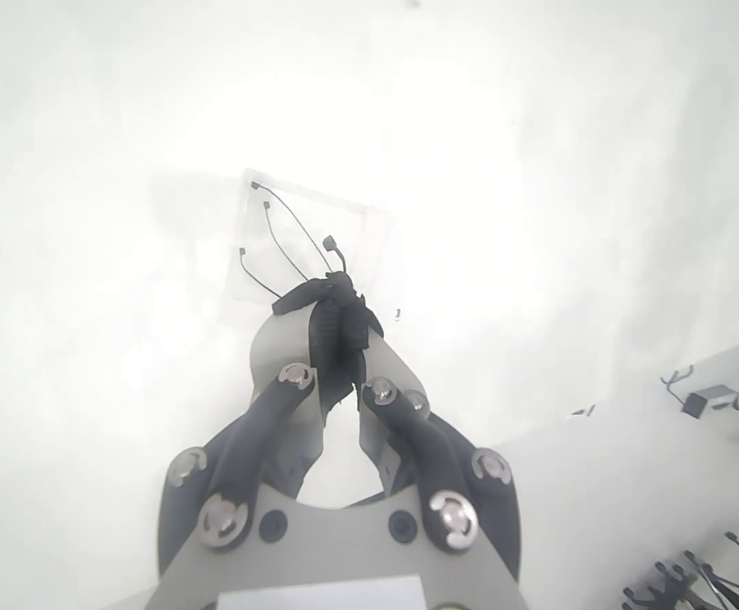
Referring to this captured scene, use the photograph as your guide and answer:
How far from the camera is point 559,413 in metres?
0.390

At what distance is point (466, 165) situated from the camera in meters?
0.246

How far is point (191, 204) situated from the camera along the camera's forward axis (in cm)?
19.0

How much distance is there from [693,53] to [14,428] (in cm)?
60.4

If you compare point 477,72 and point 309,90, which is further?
point 477,72

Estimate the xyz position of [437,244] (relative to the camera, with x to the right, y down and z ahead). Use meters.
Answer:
(0.055, -0.050, 0.259)

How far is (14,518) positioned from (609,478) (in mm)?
2497

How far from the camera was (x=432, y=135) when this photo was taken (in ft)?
0.752

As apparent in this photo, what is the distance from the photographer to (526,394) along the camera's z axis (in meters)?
0.359

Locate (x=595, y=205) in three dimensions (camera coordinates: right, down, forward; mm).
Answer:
(205, -91, 300)

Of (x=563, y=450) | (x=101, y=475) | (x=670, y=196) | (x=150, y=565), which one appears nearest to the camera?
(x=101, y=475)

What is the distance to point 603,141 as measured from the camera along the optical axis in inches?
11.02

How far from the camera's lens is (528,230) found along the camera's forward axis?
0.286m

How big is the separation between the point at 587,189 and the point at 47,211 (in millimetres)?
409

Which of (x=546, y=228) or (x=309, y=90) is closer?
(x=309, y=90)

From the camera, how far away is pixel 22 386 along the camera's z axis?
0.614ft

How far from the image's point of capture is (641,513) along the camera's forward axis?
7.058 ft

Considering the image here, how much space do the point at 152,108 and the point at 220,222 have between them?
0.234ft

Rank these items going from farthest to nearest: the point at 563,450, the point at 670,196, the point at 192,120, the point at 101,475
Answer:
the point at 563,450, the point at 670,196, the point at 101,475, the point at 192,120

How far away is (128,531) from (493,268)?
0.407 m

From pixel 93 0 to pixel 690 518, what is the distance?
377.1cm

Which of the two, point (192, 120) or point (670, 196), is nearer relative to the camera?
point (192, 120)

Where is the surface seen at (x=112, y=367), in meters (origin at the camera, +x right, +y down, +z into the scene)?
(-0.189, 0.046, 0.203)
